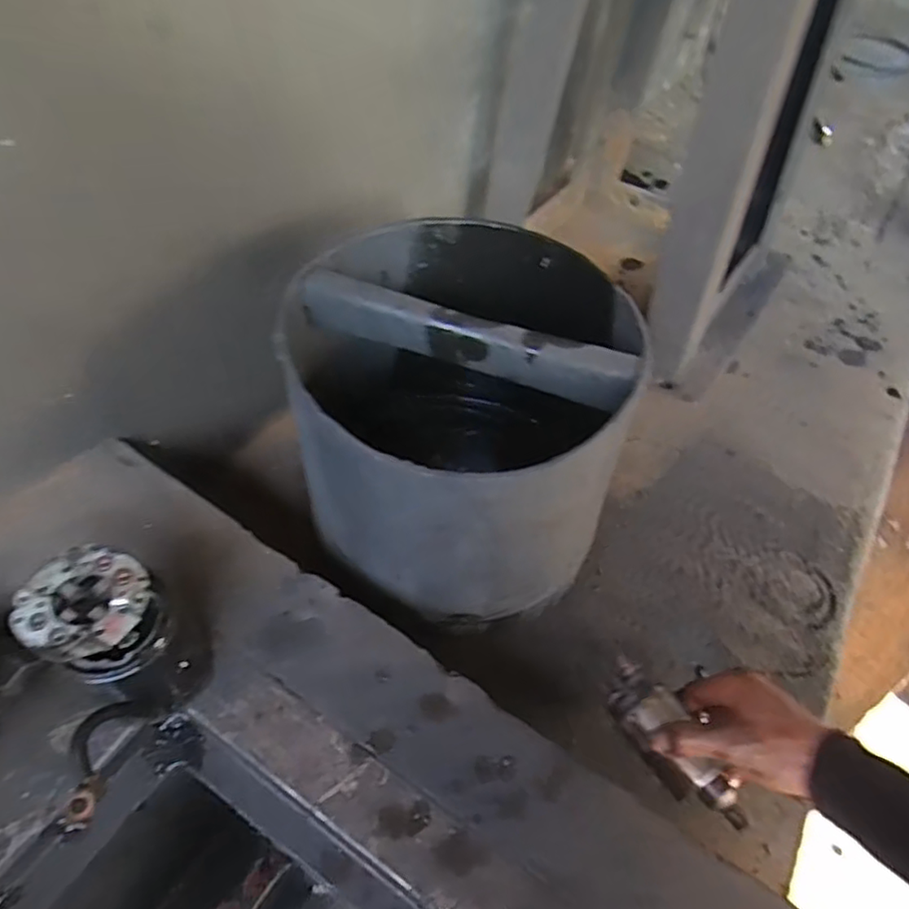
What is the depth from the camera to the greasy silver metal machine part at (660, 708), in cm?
50.9
